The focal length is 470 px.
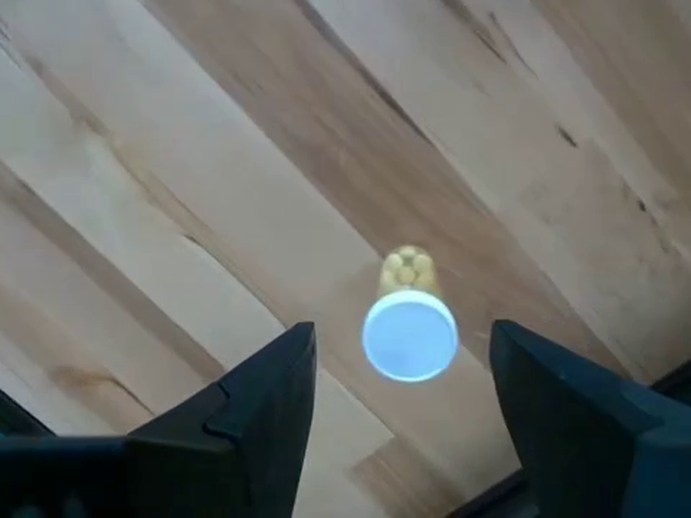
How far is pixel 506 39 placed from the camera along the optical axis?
0.528ft

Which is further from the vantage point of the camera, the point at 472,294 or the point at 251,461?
the point at 472,294

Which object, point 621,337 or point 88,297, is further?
point 88,297

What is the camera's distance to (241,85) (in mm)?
176

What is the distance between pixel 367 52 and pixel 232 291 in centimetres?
11.1

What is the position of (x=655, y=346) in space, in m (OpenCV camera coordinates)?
(0.130, 0.037, 0.189)

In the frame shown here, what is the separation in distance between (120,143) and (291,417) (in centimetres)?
15.3

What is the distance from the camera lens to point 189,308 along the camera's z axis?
208mm

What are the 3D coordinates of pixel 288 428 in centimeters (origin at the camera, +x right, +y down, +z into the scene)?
(-1.0, 2.9, 8.0)

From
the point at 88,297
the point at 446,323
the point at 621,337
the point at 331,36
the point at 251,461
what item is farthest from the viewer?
the point at 88,297

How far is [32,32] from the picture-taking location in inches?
7.05

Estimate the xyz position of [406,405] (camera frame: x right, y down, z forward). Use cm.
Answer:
(2.8, 6.6, 21.1)

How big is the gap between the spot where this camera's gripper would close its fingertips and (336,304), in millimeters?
93

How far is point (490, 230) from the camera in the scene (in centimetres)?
18.2

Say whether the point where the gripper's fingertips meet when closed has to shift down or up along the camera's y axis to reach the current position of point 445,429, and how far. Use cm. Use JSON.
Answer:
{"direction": "down", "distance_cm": 6.0}

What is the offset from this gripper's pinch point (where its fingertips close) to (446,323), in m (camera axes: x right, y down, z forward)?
(0.013, -0.001, 0.019)

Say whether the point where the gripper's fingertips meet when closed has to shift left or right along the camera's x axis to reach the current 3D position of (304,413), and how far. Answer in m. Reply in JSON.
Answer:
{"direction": "left", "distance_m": 0.023}

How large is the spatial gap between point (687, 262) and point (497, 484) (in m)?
0.13

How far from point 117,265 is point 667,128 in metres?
0.23

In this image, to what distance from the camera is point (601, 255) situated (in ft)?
0.59

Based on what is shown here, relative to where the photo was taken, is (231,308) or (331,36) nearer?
(331,36)

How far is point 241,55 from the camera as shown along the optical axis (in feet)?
0.57

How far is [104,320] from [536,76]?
0.21m

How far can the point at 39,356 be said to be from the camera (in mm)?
224

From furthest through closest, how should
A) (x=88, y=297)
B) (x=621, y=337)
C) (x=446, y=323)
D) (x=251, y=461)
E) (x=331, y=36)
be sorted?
(x=88, y=297), (x=621, y=337), (x=331, y=36), (x=446, y=323), (x=251, y=461)

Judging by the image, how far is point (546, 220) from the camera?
0.586 feet

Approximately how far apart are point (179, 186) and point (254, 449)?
0.15 meters
